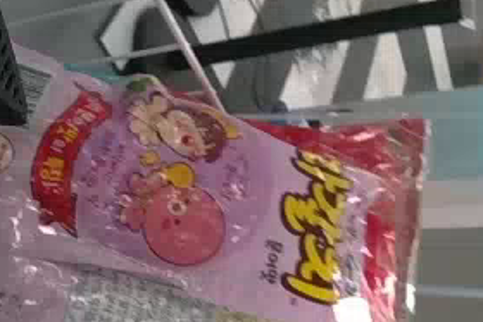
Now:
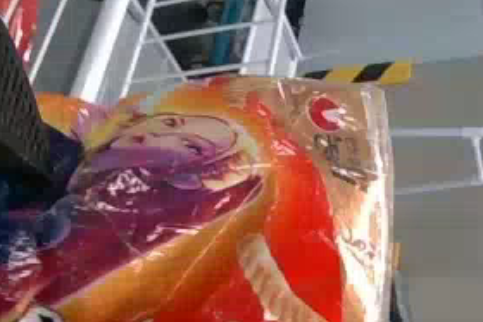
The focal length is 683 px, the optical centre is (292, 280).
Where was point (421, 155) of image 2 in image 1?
[448, 313]
